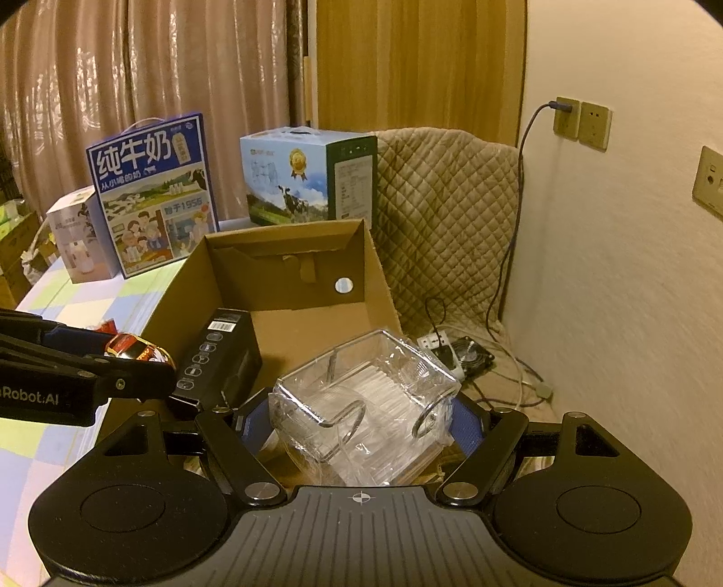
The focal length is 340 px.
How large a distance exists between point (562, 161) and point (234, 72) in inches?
52.46

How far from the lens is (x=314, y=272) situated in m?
0.440

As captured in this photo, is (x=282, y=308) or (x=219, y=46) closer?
(x=282, y=308)

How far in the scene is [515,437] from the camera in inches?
2.99

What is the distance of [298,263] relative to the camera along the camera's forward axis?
431 mm

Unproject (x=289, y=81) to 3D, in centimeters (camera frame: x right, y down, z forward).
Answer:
(-30.6, -99.1, 118.0)

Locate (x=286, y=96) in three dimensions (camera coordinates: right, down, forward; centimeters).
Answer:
(-31.8, -92.0, 120.8)

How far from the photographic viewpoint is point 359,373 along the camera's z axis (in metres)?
0.139

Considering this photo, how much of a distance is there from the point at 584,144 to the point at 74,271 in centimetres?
109.2

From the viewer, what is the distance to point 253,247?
410mm

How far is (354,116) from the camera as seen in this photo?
0.650 metres

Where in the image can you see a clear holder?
(361,406)

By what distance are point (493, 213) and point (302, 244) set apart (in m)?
0.559

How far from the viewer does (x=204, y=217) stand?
1.924ft

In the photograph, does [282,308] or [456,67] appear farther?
[456,67]

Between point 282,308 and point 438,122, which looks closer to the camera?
point 282,308

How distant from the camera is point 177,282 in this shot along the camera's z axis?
0.316 m

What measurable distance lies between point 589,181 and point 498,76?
1.118 feet
